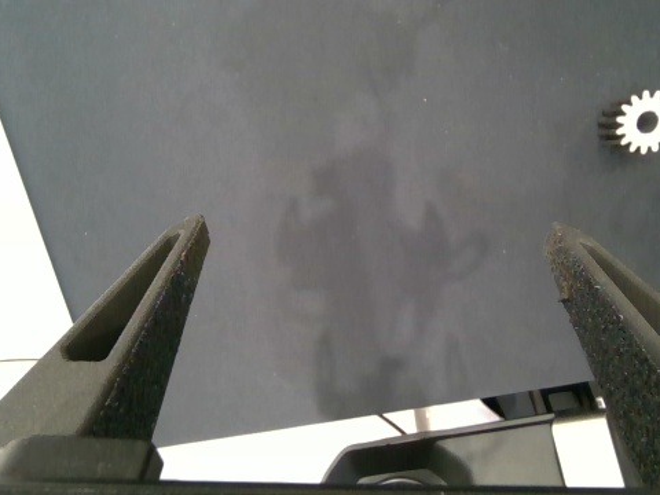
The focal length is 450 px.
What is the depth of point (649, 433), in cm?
8.1
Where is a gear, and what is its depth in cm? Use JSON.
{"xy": [637, 124], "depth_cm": 31.8}
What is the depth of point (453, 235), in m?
0.355
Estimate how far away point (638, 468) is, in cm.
8.6
